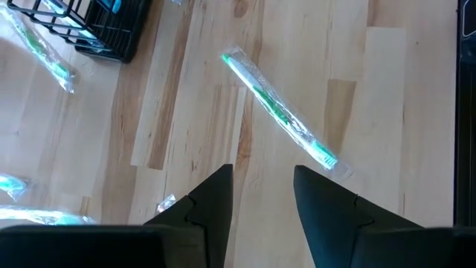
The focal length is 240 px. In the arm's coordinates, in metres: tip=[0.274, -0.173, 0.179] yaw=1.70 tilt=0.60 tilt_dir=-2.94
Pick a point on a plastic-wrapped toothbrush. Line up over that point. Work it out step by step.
Plastic-wrapped toothbrush: pixel (240, 63)
Where the gripper would land: (256, 190)
Gap right in the picture ≈ -0.018 m
Gap up in the picture ≈ 0.151 m
Picture right, in the arm's axes = (cos(yaw), sin(yaw)) = (cos(1.70), sin(1.70)) = (-0.129, 0.992)
Picture up, in the arm's axes = (-sin(yaw), cos(yaw)) = (-0.992, -0.129)
Move = gap right * picture right + gap up * picture up = -0.018 * (-0.129, 0.992) + 0.151 * (-0.992, -0.129) = (-0.147, -0.037) m
New position = tip + move = (0.274, -0.173) + (-0.147, -0.037) = (0.127, -0.210) m
Distance to move = sqrt((-0.147)^2 + (-0.037)^2) = 0.152 m
Already lined up (within 0.02 m)? 0.152 >= 0.02, so no
